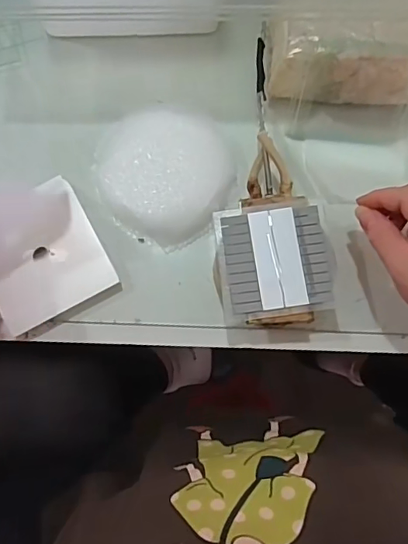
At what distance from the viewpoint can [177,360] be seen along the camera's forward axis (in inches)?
28.91

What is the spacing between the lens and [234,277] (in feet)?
1.301

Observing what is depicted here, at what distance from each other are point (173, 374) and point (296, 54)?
1.570 feet

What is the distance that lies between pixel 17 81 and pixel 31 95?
2.0 centimetres

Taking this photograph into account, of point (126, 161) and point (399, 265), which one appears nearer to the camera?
point (399, 265)

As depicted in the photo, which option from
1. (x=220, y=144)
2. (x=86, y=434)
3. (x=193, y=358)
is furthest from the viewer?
(x=193, y=358)

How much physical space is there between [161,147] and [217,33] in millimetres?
124

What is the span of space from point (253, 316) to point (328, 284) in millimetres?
63

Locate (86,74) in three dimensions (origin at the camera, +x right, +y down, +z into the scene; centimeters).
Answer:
(-11.2, -18.9, 46.6)

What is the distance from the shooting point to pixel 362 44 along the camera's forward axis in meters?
0.391

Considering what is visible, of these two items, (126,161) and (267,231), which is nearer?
(267,231)

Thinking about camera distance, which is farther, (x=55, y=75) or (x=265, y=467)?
(x=55, y=75)

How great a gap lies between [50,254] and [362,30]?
1.030ft

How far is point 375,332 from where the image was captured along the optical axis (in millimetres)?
430

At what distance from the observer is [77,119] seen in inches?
18.03

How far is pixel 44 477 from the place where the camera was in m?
0.537

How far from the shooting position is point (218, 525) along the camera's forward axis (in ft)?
0.919

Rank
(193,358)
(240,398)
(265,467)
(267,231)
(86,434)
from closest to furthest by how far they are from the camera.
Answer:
1. (265,467)
2. (267,231)
3. (86,434)
4. (193,358)
5. (240,398)

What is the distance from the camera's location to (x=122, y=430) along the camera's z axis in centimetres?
56.6

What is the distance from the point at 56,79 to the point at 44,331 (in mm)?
237

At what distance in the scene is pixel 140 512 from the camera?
0.299 metres

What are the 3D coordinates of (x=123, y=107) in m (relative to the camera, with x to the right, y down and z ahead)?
(-0.075, -0.154, 0.460)

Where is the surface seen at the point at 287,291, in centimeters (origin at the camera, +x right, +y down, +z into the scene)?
(6.4, 1.5, 38.9)
